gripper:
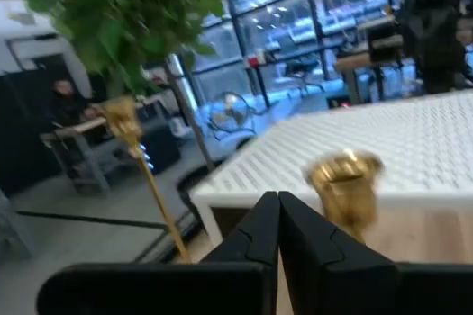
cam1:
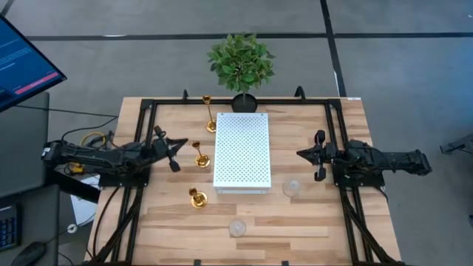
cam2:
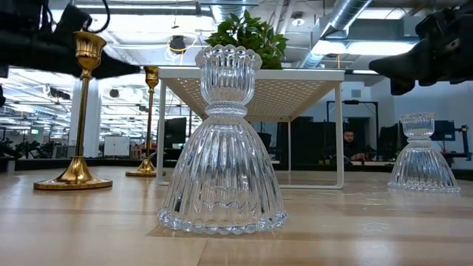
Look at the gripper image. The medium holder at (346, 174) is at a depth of 0.130 m.
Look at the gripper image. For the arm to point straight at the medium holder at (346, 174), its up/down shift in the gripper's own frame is 0.003 m up.
